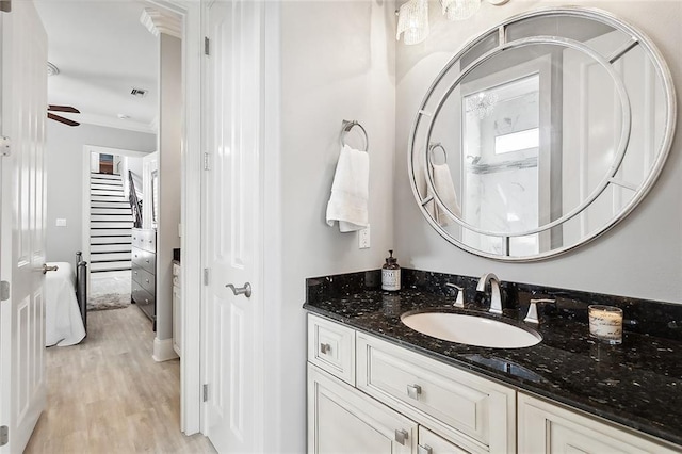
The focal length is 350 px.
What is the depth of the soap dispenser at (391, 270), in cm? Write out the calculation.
Opposite edges: (391, 249), (391, 292)
True size ≈ 20.0 cm
Apparent size = 292 - 249 = 43 px
Distance = focal length * true size / apparent size = 350 * 20.0 / 43 = 162.8 cm
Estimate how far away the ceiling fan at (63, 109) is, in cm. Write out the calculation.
Opposite edges: (47, 110), (80, 112)
True size ≈ 31.6 cm
Apparent size = sqrt((80 - 47)^2 + (112 - 110)^2) = 33 px
Distance = focal length * true size / apparent size = 350 * 31.6 / 33 = 335.2 cm
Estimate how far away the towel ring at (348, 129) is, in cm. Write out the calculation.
Opposite edges: (343, 120), (368, 151)
True size ≈ 17.8 cm
Apparent size = sqrt((368 - 343)^2 + (151 - 120)^2) = 40 px
Distance = focal length * true size / apparent size = 350 * 17.8 / 40 = 155.8 cm
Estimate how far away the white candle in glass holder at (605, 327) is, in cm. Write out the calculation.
Opposite edges: (608, 305), (608, 343)
True size ≈ 10.9 cm
Apparent size = 343 - 305 = 38 px
Distance = focal length * true size / apparent size = 350 * 10.9 / 38 = 100.4 cm
